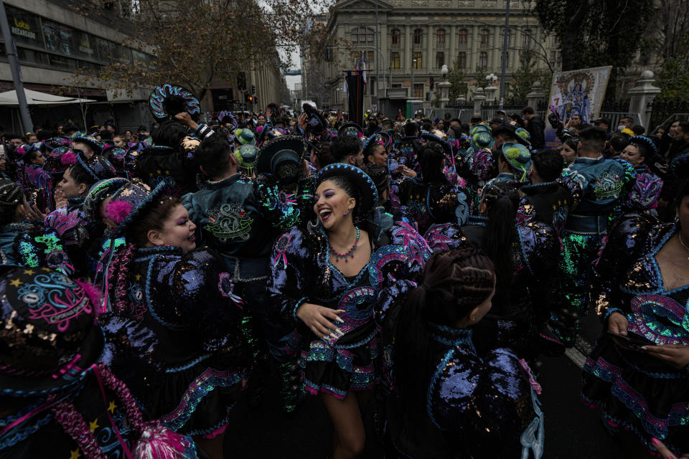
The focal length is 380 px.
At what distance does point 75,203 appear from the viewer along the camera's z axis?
144 inches

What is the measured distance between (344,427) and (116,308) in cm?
156

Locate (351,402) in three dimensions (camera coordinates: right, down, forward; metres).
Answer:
(0.04, 1.10, 2.40)

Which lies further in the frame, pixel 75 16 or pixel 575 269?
pixel 75 16

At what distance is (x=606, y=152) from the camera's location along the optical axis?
7.70 meters

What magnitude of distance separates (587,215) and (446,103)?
2519 cm

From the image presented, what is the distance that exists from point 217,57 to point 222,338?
1675 centimetres

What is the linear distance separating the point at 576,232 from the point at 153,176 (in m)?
5.06

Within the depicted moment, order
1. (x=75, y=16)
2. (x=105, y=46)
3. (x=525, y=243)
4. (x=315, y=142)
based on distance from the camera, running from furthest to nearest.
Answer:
(x=105, y=46)
(x=75, y=16)
(x=315, y=142)
(x=525, y=243)

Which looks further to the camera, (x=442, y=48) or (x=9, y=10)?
(x=442, y=48)

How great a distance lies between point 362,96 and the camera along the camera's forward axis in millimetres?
9125

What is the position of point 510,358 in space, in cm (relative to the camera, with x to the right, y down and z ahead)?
(68, 53, 154)

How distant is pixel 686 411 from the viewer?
2055mm

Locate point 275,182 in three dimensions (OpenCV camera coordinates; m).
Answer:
(-0.61, -0.41, 3.31)

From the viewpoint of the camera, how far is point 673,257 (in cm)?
217

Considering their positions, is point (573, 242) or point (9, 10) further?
point (9, 10)

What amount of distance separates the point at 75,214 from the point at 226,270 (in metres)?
2.05

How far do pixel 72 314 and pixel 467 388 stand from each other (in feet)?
4.74

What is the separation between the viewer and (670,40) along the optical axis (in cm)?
2350

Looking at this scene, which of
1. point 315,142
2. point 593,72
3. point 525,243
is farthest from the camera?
point 593,72

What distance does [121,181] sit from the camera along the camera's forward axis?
261 centimetres

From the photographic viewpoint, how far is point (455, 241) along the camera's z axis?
2.88m

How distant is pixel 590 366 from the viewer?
262 centimetres
